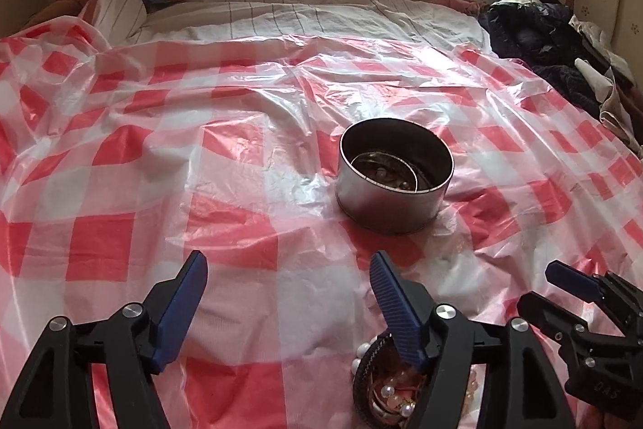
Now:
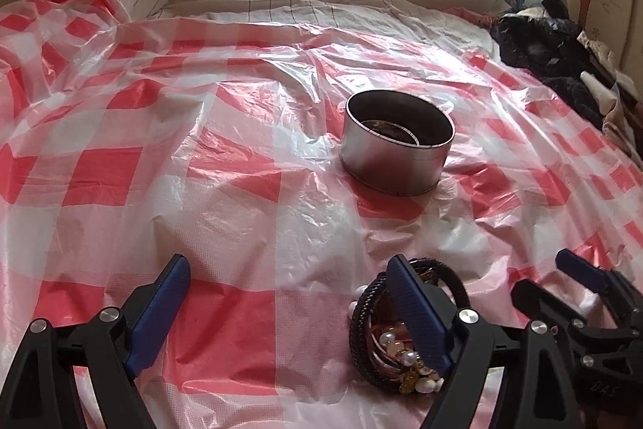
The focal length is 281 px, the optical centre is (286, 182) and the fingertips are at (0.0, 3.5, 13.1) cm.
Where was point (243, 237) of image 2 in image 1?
[246, 315]
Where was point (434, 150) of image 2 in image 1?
[432, 192]
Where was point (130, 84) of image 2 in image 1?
[113, 131]
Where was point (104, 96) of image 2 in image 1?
[88, 146]
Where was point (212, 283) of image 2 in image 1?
[223, 366]
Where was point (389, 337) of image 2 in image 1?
[389, 390]
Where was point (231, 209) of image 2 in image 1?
[231, 288]
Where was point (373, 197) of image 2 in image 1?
[371, 243]
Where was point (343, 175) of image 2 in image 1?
[340, 219]
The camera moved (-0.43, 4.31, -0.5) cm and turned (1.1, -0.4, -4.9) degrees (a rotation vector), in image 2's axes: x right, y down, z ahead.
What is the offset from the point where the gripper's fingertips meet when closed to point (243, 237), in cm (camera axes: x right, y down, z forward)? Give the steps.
In image 1: (246, 315)
Lens distortion: too large to triangulate
Depth ≈ 14.4 cm
Right of the camera = (x − centre x) × depth ÷ focal length = (243 − 286) × 14.4 ÷ 281 = -2.2 cm
Down from the camera = (y − centre y) × depth ÷ focal length = (237 − 182) × 14.4 ÷ 281 = 2.8 cm
Offset = (right, down, depth) − fingertips = (-2.2, 2.8, 14.4) − (0.0, 3.5, 13.1) = (-2.2, -0.7, 1.3) cm
Is that point where the fingertips would close? maybe
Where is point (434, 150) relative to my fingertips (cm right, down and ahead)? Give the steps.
In image 1: (432, 192)
Lens distortion: too large to triangulate
Depth ≈ 18.2 cm
Right of the camera ≈ 10.7 cm
Down from the camera ≈ -2.3 cm
Offset = (right, down, depth) − fingertips = (10.7, -2.3, 18.2) − (0.0, 3.5, 13.1) = (10.7, -5.8, 5.1) cm
Is that point where the fingertips would close? no
